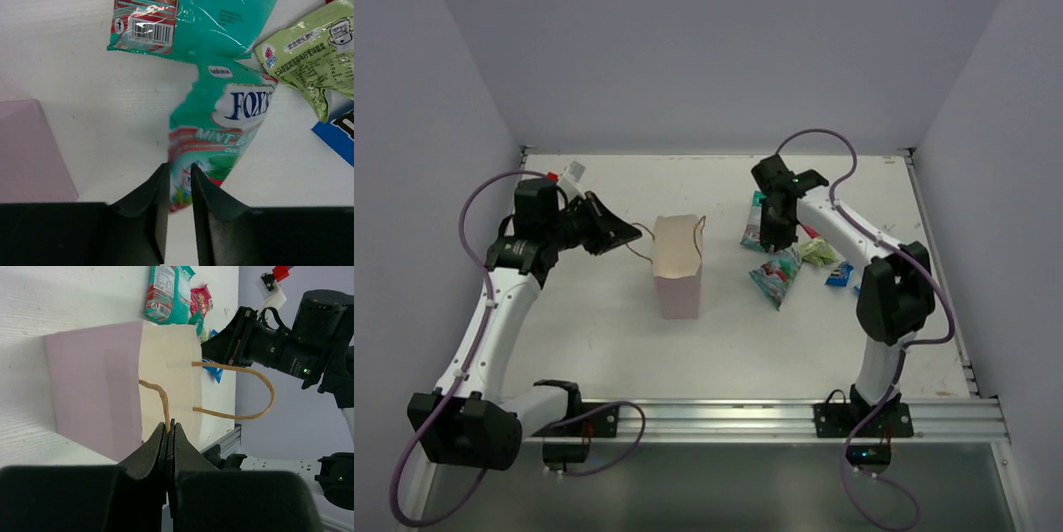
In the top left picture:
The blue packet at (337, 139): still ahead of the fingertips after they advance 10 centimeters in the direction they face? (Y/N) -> N
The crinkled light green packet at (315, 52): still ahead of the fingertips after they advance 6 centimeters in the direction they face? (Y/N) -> Y
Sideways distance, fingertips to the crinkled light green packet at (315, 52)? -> right 12.4 centimeters
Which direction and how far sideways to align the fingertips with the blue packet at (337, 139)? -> right 16.6 centimeters
